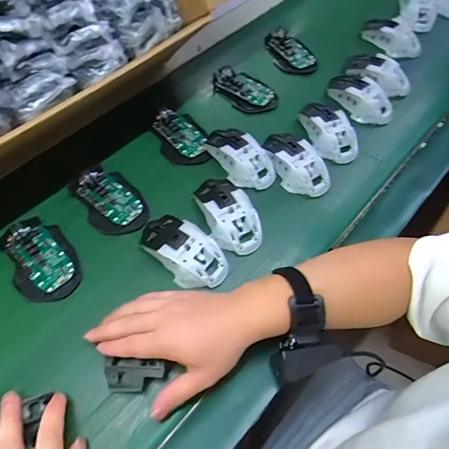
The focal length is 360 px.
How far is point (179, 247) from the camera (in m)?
0.425
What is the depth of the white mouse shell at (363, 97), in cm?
59.1
